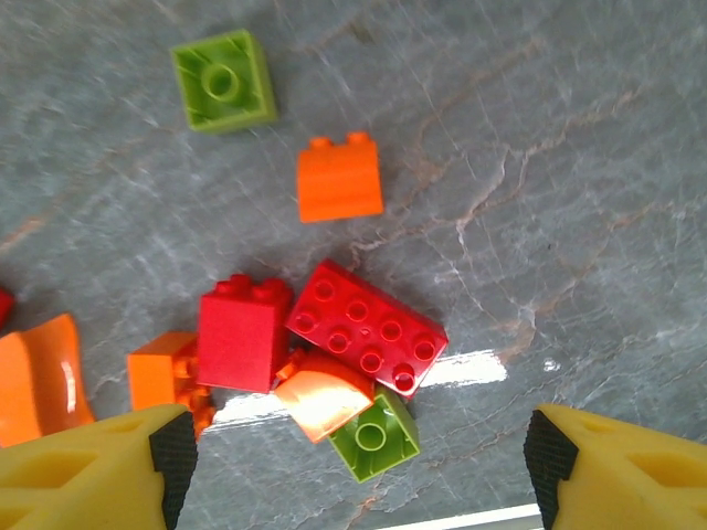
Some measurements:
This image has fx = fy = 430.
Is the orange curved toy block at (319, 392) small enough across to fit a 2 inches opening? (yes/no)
yes

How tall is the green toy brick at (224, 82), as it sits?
I'd say 0.9 inches.

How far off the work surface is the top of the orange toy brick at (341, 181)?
It reaches 1.2 inches.

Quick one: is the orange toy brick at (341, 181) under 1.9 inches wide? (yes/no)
yes

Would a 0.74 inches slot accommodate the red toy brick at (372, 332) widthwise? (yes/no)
no

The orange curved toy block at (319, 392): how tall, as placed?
I'd say 1.3 inches.

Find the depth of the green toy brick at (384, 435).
7.3 inches or so.

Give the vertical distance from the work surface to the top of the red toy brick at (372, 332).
Its top is 1.0 inches up.

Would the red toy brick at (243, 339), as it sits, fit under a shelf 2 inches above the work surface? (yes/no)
yes

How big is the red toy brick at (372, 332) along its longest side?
Somewhere around 2.4 inches.

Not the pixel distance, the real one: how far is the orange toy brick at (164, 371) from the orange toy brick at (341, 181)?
Approximately 4.3 inches.

